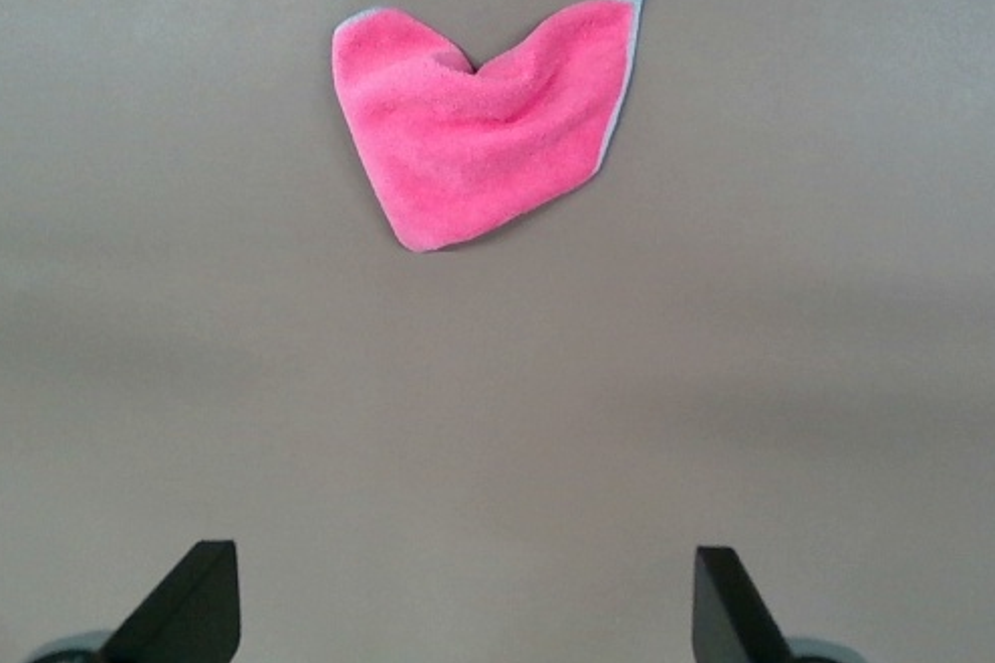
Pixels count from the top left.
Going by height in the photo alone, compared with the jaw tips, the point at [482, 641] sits lower.
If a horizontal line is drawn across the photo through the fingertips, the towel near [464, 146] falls above it.
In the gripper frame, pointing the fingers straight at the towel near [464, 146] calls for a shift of 2.7 centimeters left and 10.7 centimeters up.
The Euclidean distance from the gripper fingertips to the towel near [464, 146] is 40.8 centimeters.
